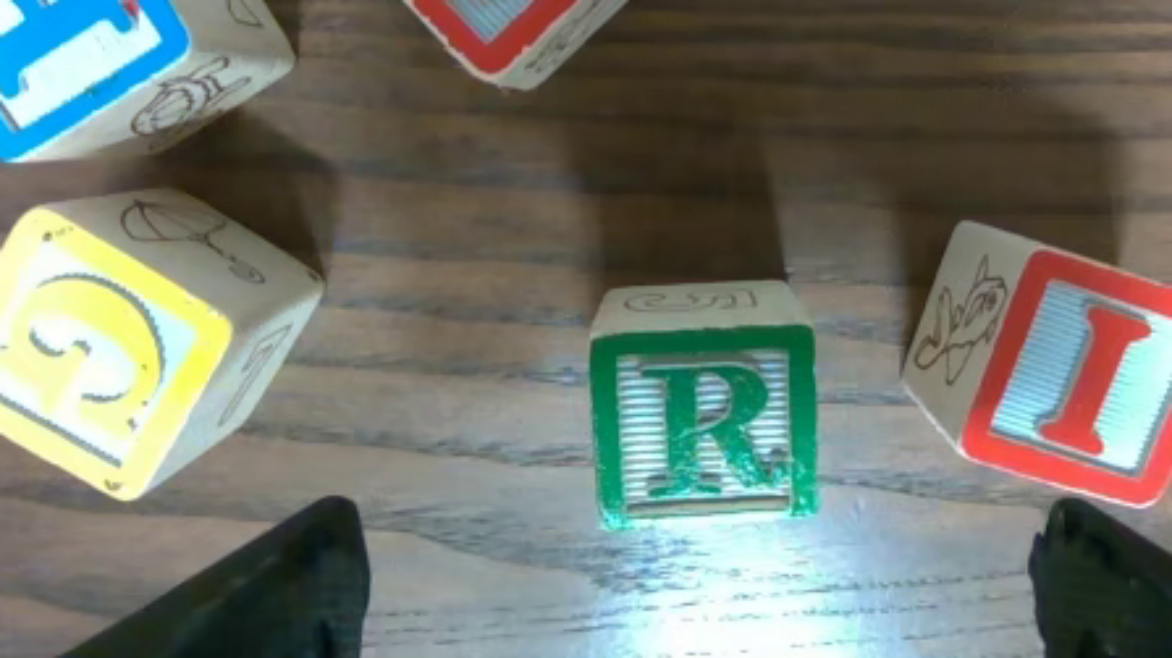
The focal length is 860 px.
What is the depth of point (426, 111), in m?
0.134
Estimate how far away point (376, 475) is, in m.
0.143
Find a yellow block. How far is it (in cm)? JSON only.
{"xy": [87, 349], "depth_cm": 10.8}
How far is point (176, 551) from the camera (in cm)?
14.5
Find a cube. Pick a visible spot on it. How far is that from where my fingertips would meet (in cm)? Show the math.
Where the fingertips would meet: pixel (687, 549), depth ≈ 9.5 cm
Cube: pixel (140, 313), depth ≈ 10.8 cm
Ahead = object depth − fingertip depth = 10.8 − 9.5 = 1.3 cm
Right of the fingertips ≈ -7.0 cm
Down from the fingertips ≈ -2.5 cm
Straight-line distance = √(ahead² + right² + down²) = √(1.3² + (-7.0)² + (-2.5)²) = 7.5 cm
